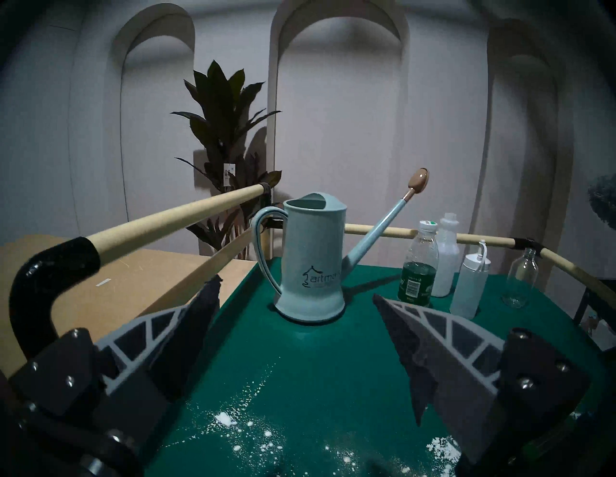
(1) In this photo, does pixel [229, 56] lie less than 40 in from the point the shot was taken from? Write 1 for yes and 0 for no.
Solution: 0
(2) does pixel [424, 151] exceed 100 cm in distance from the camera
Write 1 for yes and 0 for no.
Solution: 1
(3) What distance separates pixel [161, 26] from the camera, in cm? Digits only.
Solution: 138.2
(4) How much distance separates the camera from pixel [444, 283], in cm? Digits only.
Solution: 50.3
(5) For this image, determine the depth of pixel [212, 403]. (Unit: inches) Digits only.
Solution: 10.1
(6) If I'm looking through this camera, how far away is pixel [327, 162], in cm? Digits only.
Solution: 155.4
